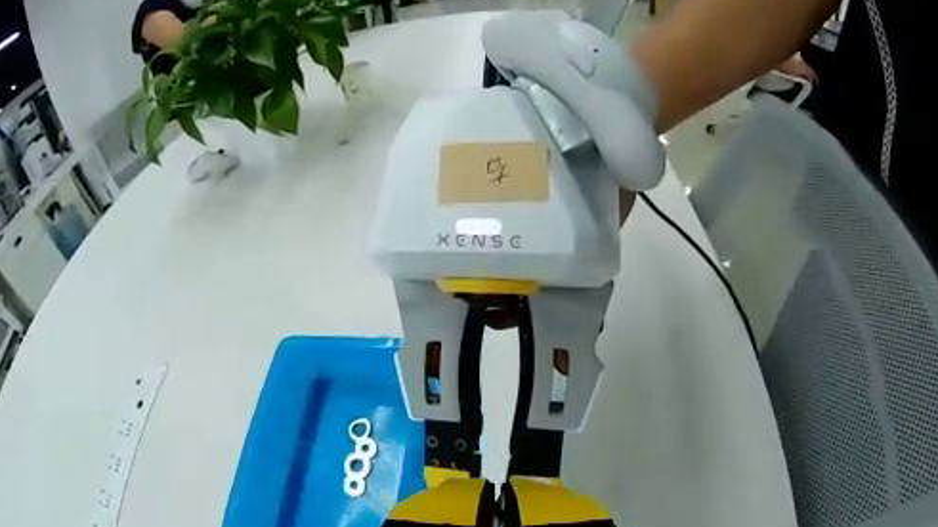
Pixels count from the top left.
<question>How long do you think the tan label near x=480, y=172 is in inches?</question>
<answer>~1.0 inches.</answer>
